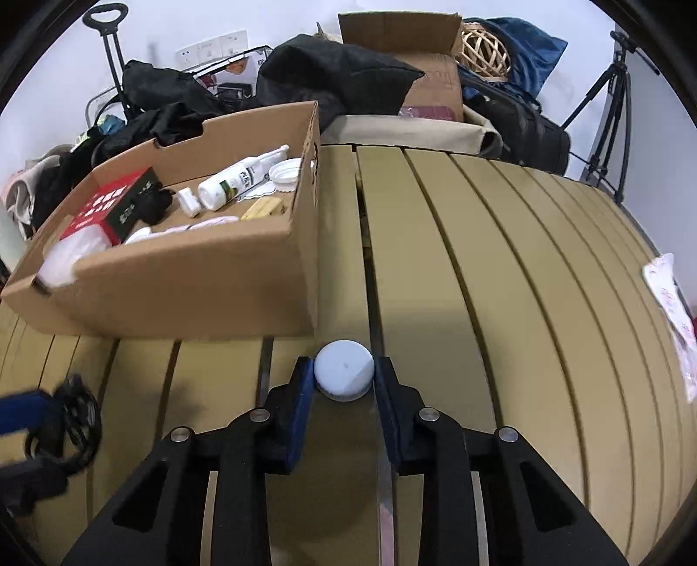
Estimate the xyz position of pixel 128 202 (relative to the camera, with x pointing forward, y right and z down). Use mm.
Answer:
(191, -216, -94)

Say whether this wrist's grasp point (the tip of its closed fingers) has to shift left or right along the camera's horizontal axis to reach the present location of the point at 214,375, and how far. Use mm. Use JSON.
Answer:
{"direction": "left", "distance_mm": 69}

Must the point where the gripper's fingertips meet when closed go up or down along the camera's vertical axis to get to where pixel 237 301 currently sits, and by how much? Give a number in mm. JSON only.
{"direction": "up", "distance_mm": 34}

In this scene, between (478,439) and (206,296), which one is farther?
(206,296)

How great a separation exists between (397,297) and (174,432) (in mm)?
129

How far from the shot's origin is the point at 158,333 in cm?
13.0

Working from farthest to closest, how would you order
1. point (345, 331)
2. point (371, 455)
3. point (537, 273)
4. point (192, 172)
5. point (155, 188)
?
point (192, 172), point (155, 188), point (537, 273), point (345, 331), point (371, 455)

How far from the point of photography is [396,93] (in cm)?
25.9

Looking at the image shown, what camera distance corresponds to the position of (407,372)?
0.13 metres

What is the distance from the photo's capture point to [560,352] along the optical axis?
0.12 metres

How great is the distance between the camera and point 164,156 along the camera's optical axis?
221 millimetres

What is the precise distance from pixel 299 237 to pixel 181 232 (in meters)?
0.04

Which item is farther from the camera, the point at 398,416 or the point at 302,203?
the point at 302,203

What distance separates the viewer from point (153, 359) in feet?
0.42

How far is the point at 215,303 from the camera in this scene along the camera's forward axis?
0.11 m

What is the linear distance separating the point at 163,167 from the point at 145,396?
0.25 m

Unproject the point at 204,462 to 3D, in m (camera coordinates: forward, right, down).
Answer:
(0.063, -0.043, 0.052)

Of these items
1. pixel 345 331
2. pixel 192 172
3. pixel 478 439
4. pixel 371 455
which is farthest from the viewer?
pixel 192 172

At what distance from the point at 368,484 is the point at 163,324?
13.1 centimetres

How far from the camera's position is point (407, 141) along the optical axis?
1.047 feet

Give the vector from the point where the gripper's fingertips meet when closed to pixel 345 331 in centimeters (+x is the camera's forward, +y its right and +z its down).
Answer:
(1.1, -0.1, -1.8)

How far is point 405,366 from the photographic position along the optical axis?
12.7cm

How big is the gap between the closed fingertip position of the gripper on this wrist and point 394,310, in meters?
0.04

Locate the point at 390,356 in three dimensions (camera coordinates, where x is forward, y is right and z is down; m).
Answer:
(0.131, 0.024, 0.031)

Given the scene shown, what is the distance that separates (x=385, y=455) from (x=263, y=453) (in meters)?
0.06

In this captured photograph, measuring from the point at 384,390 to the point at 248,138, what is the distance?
0.25m
